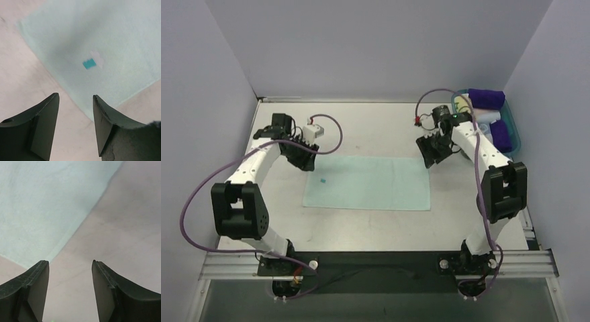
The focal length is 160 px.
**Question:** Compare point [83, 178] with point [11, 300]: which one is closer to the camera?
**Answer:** Point [11, 300].

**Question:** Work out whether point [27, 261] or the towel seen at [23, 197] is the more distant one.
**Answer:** Point [27, 261].

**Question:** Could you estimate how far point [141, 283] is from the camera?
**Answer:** Approximately 29.5 centimetres.

